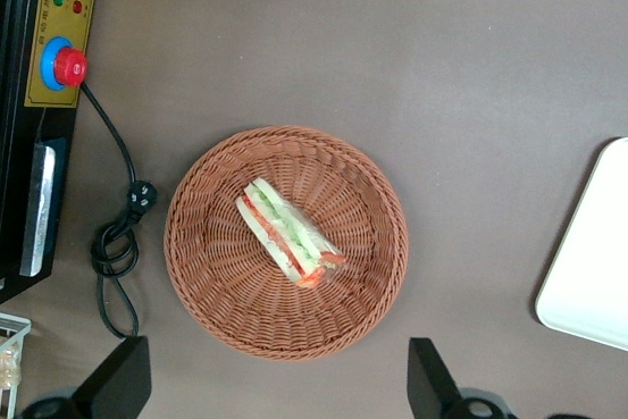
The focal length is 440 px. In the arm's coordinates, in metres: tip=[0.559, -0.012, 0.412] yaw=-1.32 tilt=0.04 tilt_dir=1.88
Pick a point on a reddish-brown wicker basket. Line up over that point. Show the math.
Reddish-brown wicker basket: at (229, 284)
Going straight down, the gripper lands at: (315, 190)
Gap right in the image: about -0.116 m
Gap up in the image: about -0.127 m
Image right, in the arm's axes = (cos(yaw), sin(yaw)) = (cos(-1.32), sin(-1.32)) = (0.248, -0.969)
Image up, in the arm's axes = (-sin(yaw), cos(yaw)) = (0.969, 0.248)
Move = gap right * image right + gap up * image up = -0.116 * (0.248, -0.969) + (-0.127) * (0.969, 0.248) = (-0.152, 0.081) m
Target = tip + move = (0.559, -0.012) + (-0.152, 0.081) = (0.407, 0.069) m
Length of the move = sqrt((-0.152)^2 + 0.081^2) = 0.172 m
Already lined up (within 0.02 m)? 0.172 >= 0.02, so no
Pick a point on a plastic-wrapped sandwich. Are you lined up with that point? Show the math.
Plastic-wrapped sandwich: at (306, 256)
Going straight down, the gripper lands at: (315, 190)
Gap right in the image: about -0.008 m
Gap up in the image: about -0.057 m
Image right, in the arm's axes = (cos(yaw), sin(yaw)) = (cos(-1.32), sin(-1.32)) = (0.248, -0.969)
Image up, in the arm's axes = (-sin(yaw), cos(yaw)) = (0.969, 0.248)
Move = gap right * image right + gap up * image up = -0.008 * (0.248, -0.969) + (-0.057) * (0.969, 0.248) = (-0.057, -0.006) m
Target = tip + move = (0.559, -0.012) + (-0.057, -0.006) = (0.502, -0.018) m
Length of the move = sqrt((-0.057)^2 + (-0.006)^2) = 0.057 m
Lined up (within 0.02 m)? 0.057 >= 0.02, so no
